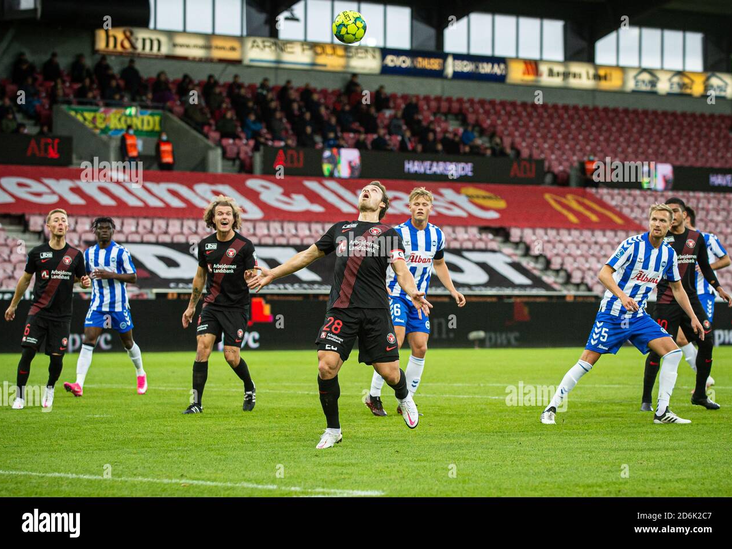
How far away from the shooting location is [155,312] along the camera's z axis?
22.6 meters

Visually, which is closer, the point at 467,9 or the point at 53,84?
the point at 53,84

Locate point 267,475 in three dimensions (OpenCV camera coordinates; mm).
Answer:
(-674, 1381, 6758)

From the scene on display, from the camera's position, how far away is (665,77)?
138ft

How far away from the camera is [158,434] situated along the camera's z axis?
906 cm

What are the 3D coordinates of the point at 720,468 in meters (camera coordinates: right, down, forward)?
(2.54, 1.39, 7.07)

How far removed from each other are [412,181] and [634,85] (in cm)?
1350

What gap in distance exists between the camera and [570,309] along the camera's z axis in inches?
1030

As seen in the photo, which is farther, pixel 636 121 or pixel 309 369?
pixel 636 121

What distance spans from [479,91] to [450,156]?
26.3ft

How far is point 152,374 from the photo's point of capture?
656 inches

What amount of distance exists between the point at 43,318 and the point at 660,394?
6.89 meters

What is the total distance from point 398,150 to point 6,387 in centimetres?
2206

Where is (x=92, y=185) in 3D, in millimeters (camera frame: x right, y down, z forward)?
(-8161, -2658, 29382)

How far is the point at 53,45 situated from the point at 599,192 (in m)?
20.2

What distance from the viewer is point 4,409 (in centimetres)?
1114

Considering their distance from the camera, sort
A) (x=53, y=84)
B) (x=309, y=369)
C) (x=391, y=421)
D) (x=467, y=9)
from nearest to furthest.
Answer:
(x=391, y=421), (x=309, y=369), (x=53, y=84), (x=467, y=9)

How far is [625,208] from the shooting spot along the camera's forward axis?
3646cm

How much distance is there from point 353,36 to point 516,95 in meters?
24.5

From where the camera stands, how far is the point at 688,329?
1167cm

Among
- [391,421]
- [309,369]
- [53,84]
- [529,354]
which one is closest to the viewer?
[391,421]

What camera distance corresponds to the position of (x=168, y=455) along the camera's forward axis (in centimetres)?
776

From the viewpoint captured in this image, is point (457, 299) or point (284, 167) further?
point (284, 167)
